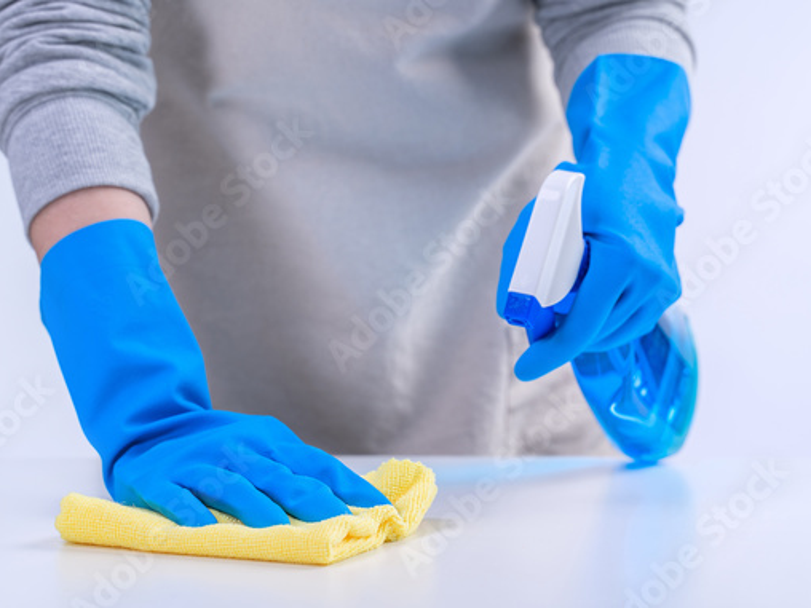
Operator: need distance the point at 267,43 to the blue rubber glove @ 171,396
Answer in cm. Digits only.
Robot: 39
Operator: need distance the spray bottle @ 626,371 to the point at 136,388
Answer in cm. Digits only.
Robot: 37
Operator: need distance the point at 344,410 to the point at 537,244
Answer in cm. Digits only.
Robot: 40
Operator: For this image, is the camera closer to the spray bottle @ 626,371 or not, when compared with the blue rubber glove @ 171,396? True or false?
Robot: false
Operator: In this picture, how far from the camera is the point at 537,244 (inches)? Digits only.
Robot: 29
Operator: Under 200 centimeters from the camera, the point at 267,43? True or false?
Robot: true
